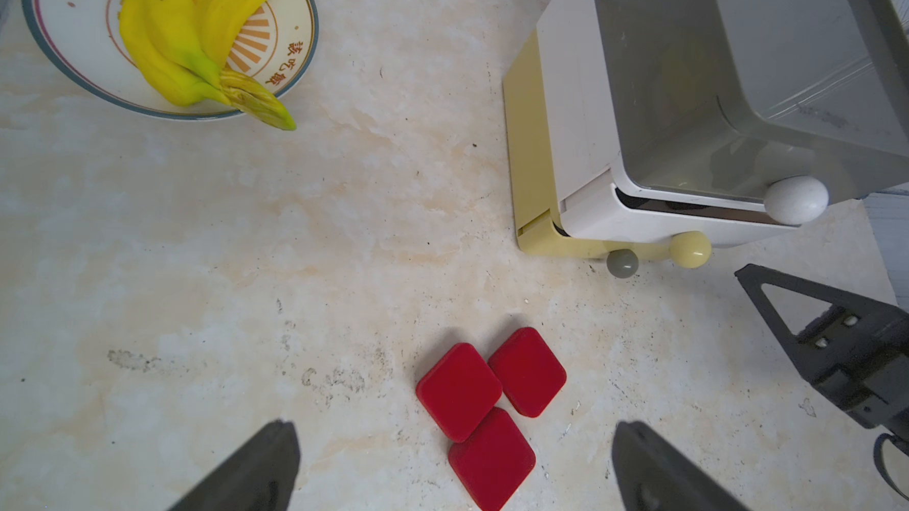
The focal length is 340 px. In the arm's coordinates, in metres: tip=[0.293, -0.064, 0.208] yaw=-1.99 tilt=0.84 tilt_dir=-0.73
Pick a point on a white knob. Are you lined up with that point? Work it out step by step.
White knob: pixel (796, 198)
Where the gripper would land if lowered straight down: (365, 383)
Offset right in the image ≈ 0.223 m
Offset up in the image ≈ 0.102 m
Image right, in the arm's axes = (cos(yaw), sin(yaw)) = (cos(-1.99), sin(-1.99)) = (-0.407, -0.913)
Image up, in the arm's axes = (-sin(yaw), cos(yaw)) = (0.913, -0.407)
Move = offset right × image right + offset up × image up = 0.223 × (-0.407, -0.913) + 0.102 × (0.913, -0.407) = (0.002, -0.245) m
Goal = tip + move = (0.293, -0.064) + (0.002, -0.245) = (0.295, -0.309) m
Distance to move = √(0.002² + (-0.245)²) = 0.245 m
Lined up (within 0.02 m)? 0.245 ≥ 0.02, so no
